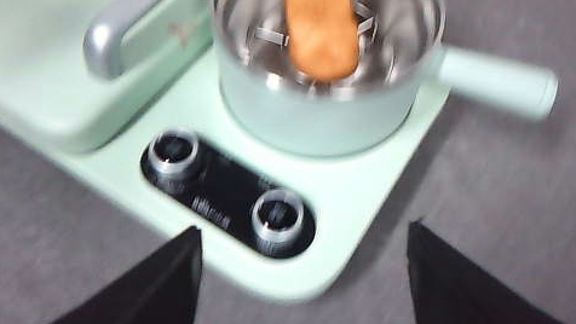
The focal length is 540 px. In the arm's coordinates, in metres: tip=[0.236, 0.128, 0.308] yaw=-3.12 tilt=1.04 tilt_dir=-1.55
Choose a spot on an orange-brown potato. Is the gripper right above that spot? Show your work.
Orange-brown potato: pixel (322, 23)
Going straight down, the gripper lands: below the image
Offset right in the image: about 0.013 m
Offset up in the image: about 0.216 m
Image right, in the arm's axes = (cos(yaw), sin(yaw)) = (cos(-3.12), sin(-3.12)) = (-1.000, -0.022)
Image up, in the arm's axes = (-sin(yaw), cos(yaw)) = (0.022, -1.000)
Move = offset right * image right + offset up * image up = 0.013 * (-1.000, -0.022) + 0.216 * (0.022, -1.000) = (-0.008, -0.216) m
Target = tip + move = (0.236, 0.128) + (-0.008, -0.216) = (0.228, -0.088) m
Distance to move = sqrt((-0.008)^2 + (-0.216)^2) = 0.216 m
Lined up (within 0.02 m)? 0.216 >= 0.02, so no
